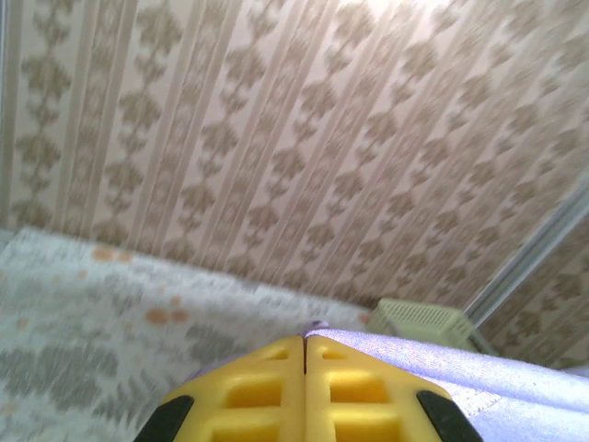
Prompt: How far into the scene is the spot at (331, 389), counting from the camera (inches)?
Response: Somewhere near 2.8in.

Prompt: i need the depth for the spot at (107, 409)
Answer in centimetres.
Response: The depth is 48.3cm.

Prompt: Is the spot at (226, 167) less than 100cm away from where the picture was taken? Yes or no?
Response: Yes

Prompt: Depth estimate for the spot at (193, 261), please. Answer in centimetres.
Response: Looks like 80.2cm.

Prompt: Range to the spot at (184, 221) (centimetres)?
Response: Maybe 74.5cm.

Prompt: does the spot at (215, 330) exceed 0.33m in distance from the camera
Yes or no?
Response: Yes

